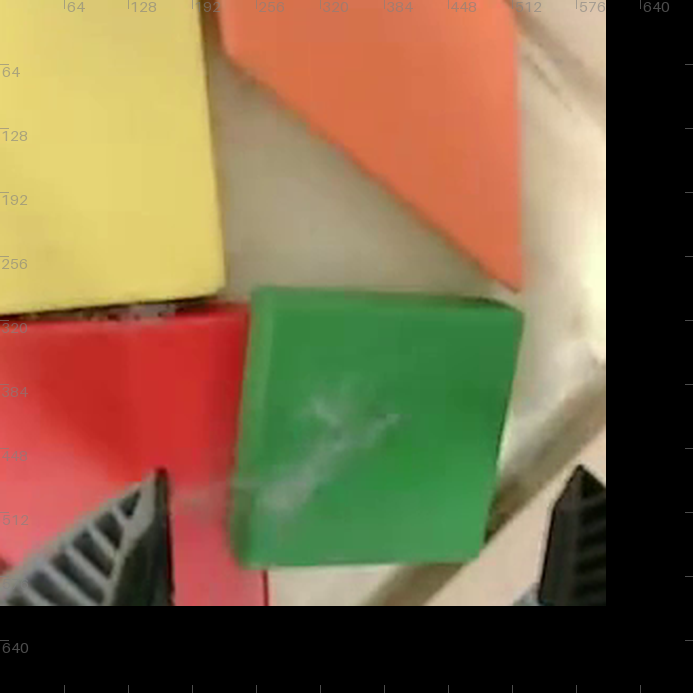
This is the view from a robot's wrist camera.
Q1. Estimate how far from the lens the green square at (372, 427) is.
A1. ~12.4 centimetres

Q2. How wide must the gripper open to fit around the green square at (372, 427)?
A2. ~3.5 centimetres

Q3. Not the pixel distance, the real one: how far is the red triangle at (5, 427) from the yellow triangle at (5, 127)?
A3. ~4.0 centimetres

